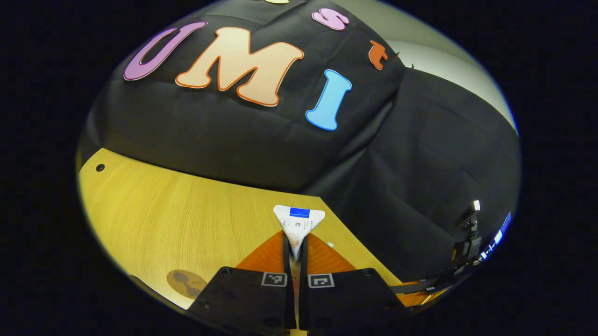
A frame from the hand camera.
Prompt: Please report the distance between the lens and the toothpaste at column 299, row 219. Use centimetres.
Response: Its depth is about 13 centimetres.

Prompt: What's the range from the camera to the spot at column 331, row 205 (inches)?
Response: The camera is 34 inches from the spot at column 331, row 205.

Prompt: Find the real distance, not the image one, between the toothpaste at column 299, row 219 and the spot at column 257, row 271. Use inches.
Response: 3 inches

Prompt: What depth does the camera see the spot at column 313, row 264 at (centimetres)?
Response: Roughly 8 centimetres.

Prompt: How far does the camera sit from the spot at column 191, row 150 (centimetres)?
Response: Roughly 41 centimetres from the viewpoint.

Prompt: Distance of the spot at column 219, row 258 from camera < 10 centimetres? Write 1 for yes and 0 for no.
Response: 0

